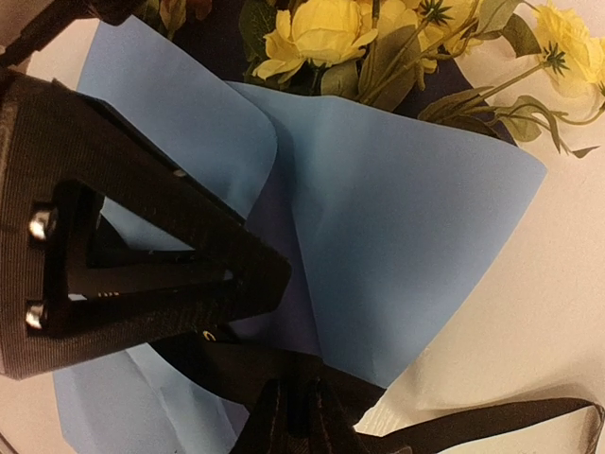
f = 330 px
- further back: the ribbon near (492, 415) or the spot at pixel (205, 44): The spot at pixel (205, 44).
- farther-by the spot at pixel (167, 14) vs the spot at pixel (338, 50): 34 mm.
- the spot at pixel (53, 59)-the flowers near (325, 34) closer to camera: The flowers near (325, 34).
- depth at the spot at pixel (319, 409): 76 mm.
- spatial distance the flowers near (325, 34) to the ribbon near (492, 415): 230 mm.
